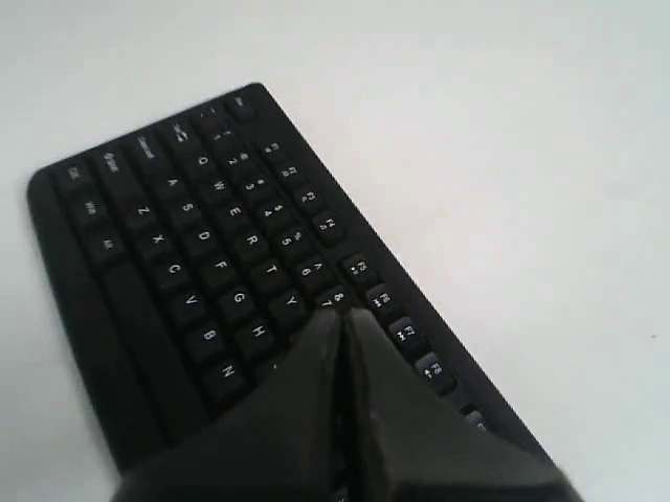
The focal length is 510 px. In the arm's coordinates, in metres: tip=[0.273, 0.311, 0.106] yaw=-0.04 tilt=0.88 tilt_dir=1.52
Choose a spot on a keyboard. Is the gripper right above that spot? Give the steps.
Keyboard: pixel (178, 240)
Spot straight below the gripper: (324, 447)
Gap right in the picture ≈ -0.073 m
Gap up in the picture ≈ 0.088 m
Picture right, in the arm's axes = (cos(yaw), sin(yaw)) = (cos(-0.04), sin(-0.04)) = (0.999, -0.040)
Picture up, in the arm's axes = (-sin(yaw), cos(yaw)) = (0.040, 0.999)
Move = gap right * picture right + gap up * picture up = -0.073 * (0.999, -0.040) + 0.088 * (0.040, 0.999) = (-0.069, 0.091) m
Goal = tip + move = (0.273, 0.311) + (-0.069, 0.091) = (0.204, 0.402) m
Distance to move = sqrt((-0.069)^2 + 0.091^2) = 0.114 m
Lined up (within 0.02 m)? 0.114 >= 0.02, so no
